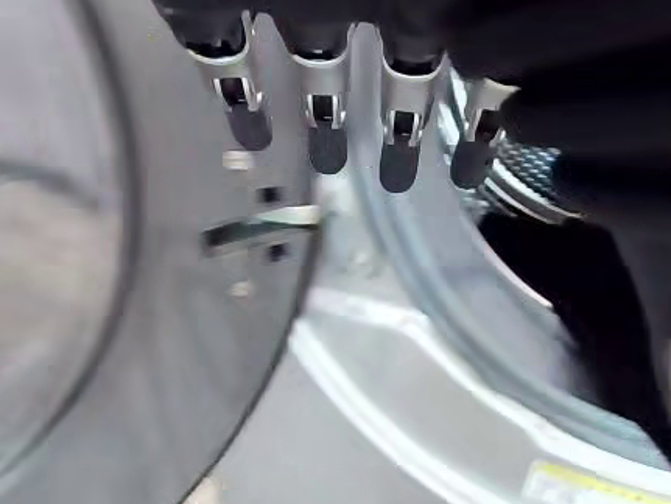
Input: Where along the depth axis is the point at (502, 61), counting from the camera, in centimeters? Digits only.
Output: 5.6
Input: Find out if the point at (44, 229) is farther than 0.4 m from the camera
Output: No
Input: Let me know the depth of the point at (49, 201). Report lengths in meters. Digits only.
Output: 0.192
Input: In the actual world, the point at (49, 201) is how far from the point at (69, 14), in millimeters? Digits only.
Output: 66
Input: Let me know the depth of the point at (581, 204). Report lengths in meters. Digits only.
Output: 0.059
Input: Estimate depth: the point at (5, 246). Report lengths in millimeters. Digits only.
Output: 190
